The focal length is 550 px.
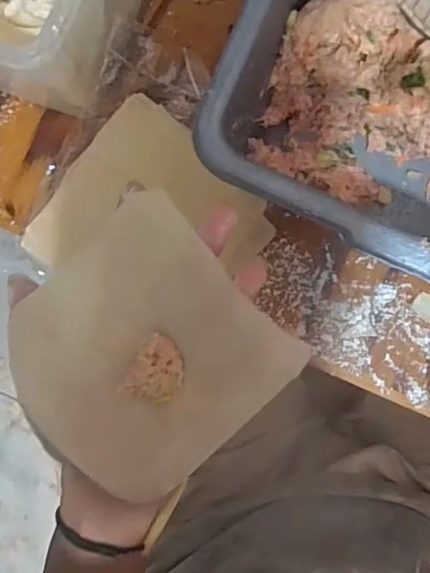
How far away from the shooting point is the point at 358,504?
0.417 metres

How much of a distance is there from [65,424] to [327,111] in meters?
0.256

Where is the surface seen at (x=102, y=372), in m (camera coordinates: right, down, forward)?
(-0.057, 0.044, 0.286)

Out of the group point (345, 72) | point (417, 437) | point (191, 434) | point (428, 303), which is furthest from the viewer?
point (417, 437)

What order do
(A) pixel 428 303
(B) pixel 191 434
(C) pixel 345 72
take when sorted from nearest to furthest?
(B) pixel 191 434, (C) pixel 345 72, (A) pixel 428 303

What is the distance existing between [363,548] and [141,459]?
0.721 feet

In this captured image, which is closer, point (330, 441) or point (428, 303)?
point (428, 303)

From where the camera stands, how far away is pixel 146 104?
39.4 cm

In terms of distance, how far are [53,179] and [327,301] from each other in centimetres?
21.9

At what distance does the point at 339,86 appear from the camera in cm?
34.0

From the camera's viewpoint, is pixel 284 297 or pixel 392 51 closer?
pixel 392 51

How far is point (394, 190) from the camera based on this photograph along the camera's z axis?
0.392 meters

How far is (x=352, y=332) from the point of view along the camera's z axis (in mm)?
392

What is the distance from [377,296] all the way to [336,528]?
0.586ft

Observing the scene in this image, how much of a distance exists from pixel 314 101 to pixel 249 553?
1.062 ft

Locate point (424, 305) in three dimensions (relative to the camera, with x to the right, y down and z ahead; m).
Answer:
(0.154, 0.014, 0.388)

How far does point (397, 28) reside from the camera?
0.339 metres

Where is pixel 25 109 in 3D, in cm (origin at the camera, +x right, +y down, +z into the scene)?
(-13.7, -13.0, 41.8)

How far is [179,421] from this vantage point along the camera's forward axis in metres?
0.284

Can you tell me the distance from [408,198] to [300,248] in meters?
0.087

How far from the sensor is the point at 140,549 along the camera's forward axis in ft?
1.034

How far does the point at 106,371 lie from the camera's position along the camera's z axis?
0.939 ft
